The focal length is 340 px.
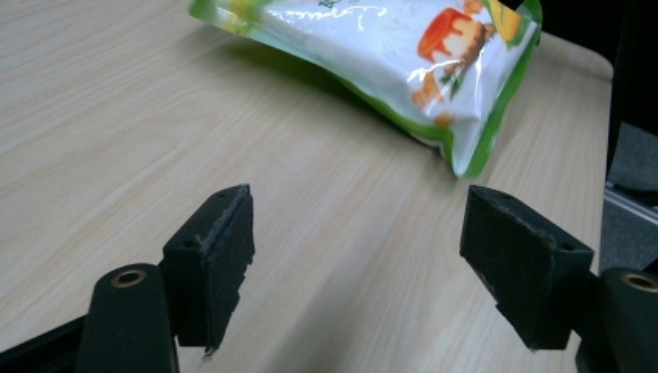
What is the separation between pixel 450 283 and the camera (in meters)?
0.16

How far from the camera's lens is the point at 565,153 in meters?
0.23

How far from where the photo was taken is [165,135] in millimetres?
194

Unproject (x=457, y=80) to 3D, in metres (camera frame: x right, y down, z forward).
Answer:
(0.073, -0.061, 0.192)

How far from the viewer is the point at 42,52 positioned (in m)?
0.22

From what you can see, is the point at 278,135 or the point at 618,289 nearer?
the point at 618,289

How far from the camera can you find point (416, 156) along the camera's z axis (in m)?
0.21

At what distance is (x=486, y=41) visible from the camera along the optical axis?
19.6 cm

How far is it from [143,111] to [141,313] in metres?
0.18

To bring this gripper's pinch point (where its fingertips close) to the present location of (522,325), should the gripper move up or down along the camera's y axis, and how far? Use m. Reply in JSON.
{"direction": "down", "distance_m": 0.024}

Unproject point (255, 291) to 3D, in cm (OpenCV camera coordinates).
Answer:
(-3.3, 4.6, 14.9)

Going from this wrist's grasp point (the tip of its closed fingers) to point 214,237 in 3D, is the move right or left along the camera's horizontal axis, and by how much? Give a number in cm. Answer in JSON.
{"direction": "left", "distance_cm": 3.4}

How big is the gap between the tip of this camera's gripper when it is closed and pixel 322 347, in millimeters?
65

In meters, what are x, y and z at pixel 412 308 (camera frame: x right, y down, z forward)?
(0.038, 0.056, 0.154)

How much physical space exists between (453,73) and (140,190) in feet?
0.59

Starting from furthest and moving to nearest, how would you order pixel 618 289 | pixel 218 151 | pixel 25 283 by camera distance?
pixel 218 151, pixel 25 283, pixel 618 289

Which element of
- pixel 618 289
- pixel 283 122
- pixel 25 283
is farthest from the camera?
pixel 283 122

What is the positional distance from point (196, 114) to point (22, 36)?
140 mm

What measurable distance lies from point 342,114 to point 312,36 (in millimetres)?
52

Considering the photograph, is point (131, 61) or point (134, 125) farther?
point (131, 61)

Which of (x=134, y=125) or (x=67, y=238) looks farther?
(x=134, y=125)

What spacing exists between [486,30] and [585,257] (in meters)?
0.17

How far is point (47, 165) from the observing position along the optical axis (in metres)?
0.17

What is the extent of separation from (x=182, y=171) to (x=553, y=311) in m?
0.17

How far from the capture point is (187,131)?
199 millimetres

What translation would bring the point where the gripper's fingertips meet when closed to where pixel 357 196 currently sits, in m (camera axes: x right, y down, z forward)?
(0.006, -0.002, 0.074)

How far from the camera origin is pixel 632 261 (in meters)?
0.96
